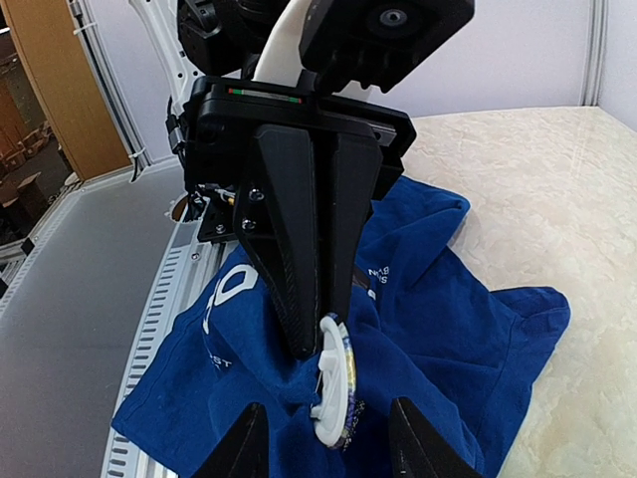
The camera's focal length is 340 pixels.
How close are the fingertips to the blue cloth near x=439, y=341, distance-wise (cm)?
18.1 centimeters.

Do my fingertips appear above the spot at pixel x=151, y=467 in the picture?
Yes.

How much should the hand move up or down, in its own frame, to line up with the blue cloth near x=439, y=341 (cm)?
Down by 8.8 centimeters.

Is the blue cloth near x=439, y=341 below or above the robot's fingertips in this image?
Above.

